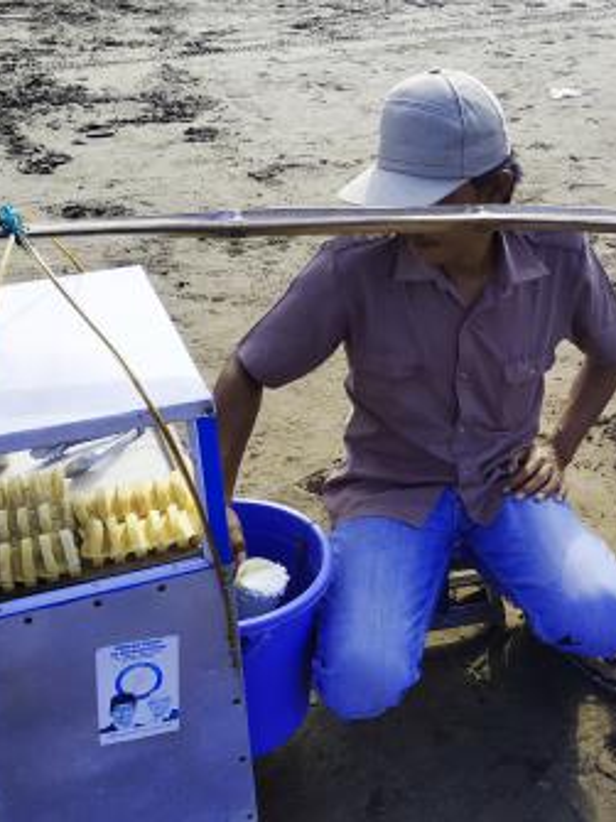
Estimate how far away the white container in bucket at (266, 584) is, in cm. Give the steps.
Endpoints: (258, 556), (258, 616)
Actual size ≈ 12.6 cm
Size in the image = 616 - 556 = 60 px
Focal length ≈ 1100 px
Distance from the camera = focal length × actual size / size in the image = 1100 × 12.6 / 60 = 231.0 cm
